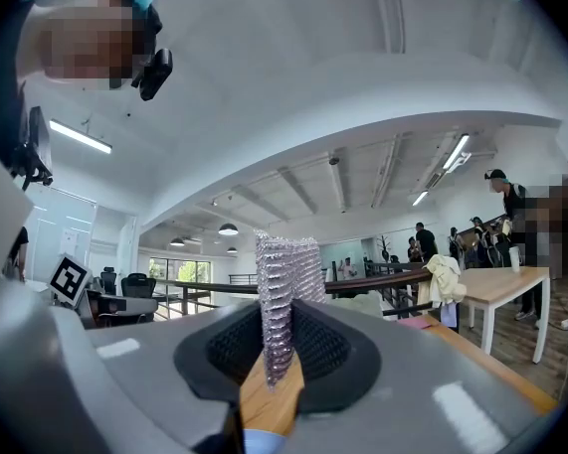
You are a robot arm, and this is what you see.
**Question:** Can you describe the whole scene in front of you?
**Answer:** My gripper is in the foreground with a shiny, textured pinkish-silver item between its black fingers. Behind it is a large white-walled room with ceiling lights, railings and black office chairs on the left. On the right there is a wooden table with white legs, a pale yellow cloth and several people standing around.

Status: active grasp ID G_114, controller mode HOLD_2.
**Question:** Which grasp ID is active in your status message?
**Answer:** The active grasp ID is G_114.

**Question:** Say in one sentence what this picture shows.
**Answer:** A gripper is holding a shiny, ridged pinkish-silver item in a bright indoor space with people and furniture in the background.

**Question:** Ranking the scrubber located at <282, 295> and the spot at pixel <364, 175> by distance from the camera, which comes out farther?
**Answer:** spot at pixel <364, 175>

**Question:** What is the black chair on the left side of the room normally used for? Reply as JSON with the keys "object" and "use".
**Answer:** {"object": "chair", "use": "sitting on"}

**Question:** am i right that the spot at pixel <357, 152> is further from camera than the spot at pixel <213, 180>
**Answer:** yes

